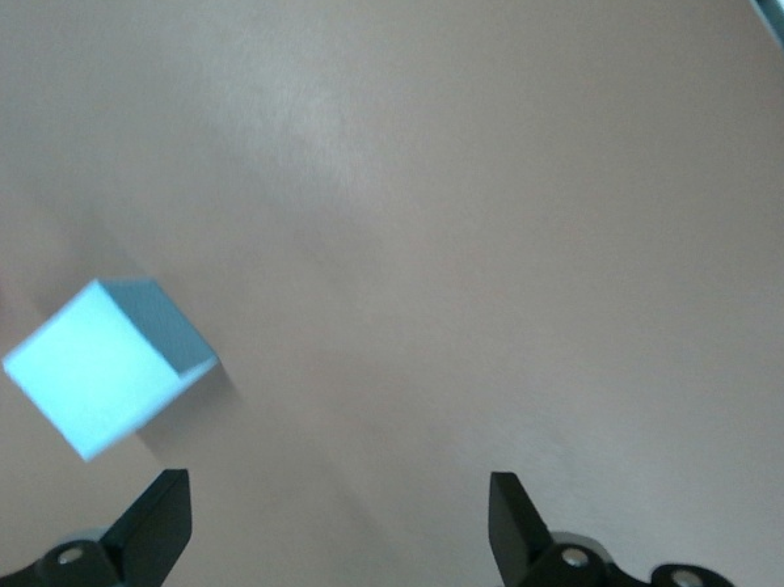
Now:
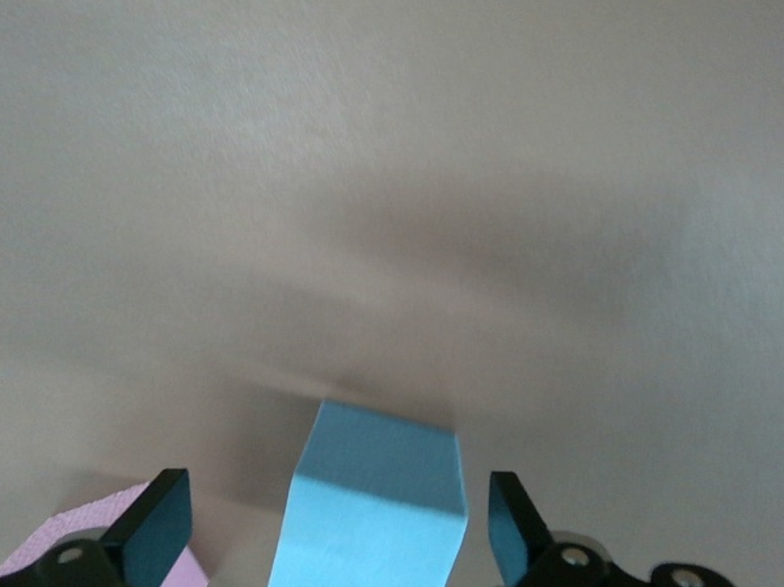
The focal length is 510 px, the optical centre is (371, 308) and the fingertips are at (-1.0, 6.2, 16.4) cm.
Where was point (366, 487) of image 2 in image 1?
[137, 322]
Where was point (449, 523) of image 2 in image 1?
[170, 371]
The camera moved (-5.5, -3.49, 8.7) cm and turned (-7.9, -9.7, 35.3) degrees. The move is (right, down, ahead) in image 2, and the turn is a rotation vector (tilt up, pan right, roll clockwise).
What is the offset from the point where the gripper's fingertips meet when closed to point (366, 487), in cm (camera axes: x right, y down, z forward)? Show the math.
Same point in image 1: (137, 322)
Lens distortion: small
Corrected for the turn = (137, 322) rotated by (7.9, 9.7, -35.3) degrees = (259, 356)
Shift in y = 356 - 487 = -131 px
Pixels from centre = 356 - 308 = 48 px
Depth = (focal length · move down - pixels from centre · move ahead) / shift = (510 · (-3.49) - 48 · 8.7) / (-131) = (-1779.9 - 417.6) / (-131) = -2197.5 / (-131) = 16.8 cm
Right of the camera = (x - centre x) · depth / focal length = (366 - 371) · 16.8 / 510 = -0.2 cm
Down from the camera = (y - centre y) · depth / focal length = (487 - 308) · 16.8 / 510 = 5.9 cm
From the fingertips = (right, down, depth) - fingertips = (-0.2, 5.9, 16.8) - (-1.0, 6.2, 16.4) = (0.8, -0.3, 0.4) cm
Between the fingers? yes
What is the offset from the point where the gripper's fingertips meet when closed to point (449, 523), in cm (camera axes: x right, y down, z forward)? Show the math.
Same point in image 1: (170, 371)
Lens distortion: small
Corrected for the turn = (170, 371) rotated by (7.9, 9.7, -35.3) degrees = (310, 376)
Shift in y = 376 - 523 = -147 px
Pixels from centre = 376 - 308 = 68 px
Depth = (focal length · move down - pixels from centre · move ahead) / shift = (510 · (-3.49) - 68 · 8.7) / (-147) = (-1779.9 - 591.6) / (-147) = -2371.5 / (-147) = 16.1 cm
Right of the camera = (x - centre x) · depth / focal length = (449 - 371) · 16.1 / 510 = 2.5 cm
Down from the camera = (y - centre y) · depth / focal length = (523 - 308) · 16.1 / 510 = 6.8 cm
From the fingertips = (right, down, depth) - fingertips = (2.5, 6.8, 16.1) - (-1.0, 6.2, 16.4) = (3.5, 0.6, -0.3) cm
Between the fingers? maybe
